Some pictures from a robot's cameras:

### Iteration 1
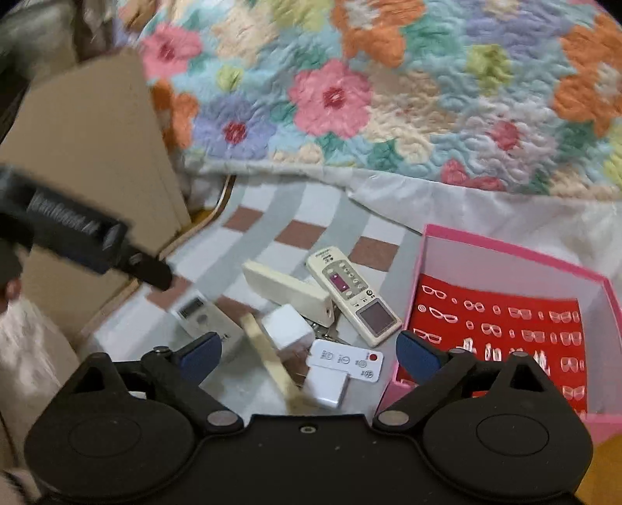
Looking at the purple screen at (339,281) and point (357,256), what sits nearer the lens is the purple screen at (339,281).

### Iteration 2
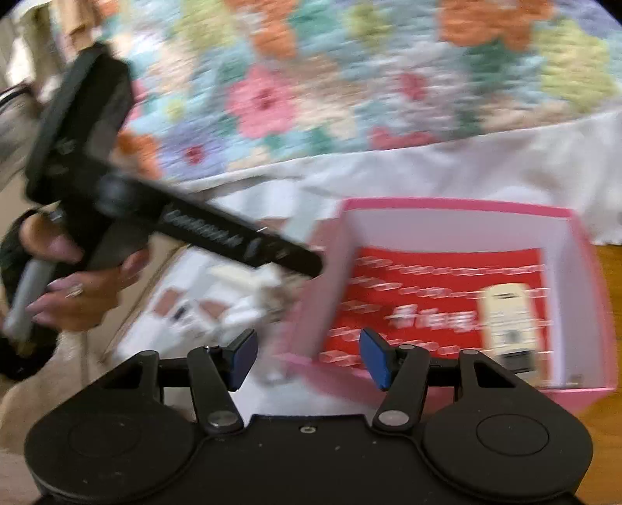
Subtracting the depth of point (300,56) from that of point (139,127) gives 5.7 in.
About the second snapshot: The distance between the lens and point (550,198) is 11.6 in.
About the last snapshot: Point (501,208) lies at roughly 10.3 in from the camera.

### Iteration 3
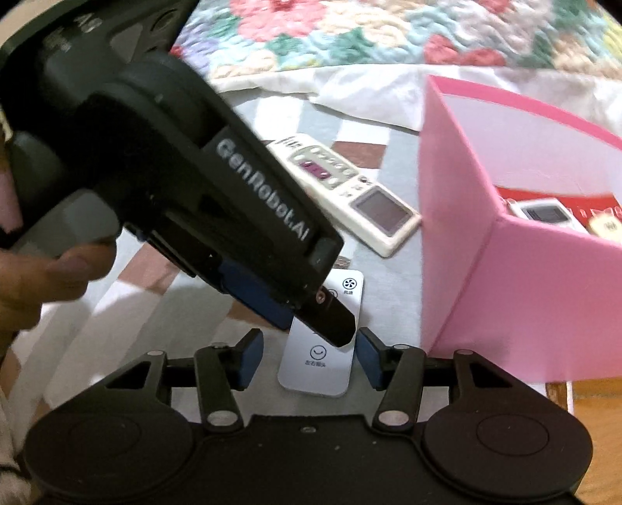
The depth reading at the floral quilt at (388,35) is 10.8 in.
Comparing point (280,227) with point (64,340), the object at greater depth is point (64,340).
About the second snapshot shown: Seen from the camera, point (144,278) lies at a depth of 22.1 in.
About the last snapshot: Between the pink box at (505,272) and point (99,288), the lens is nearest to the pink box at (505,272).
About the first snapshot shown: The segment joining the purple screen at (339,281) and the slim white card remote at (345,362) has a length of 3.9 in.
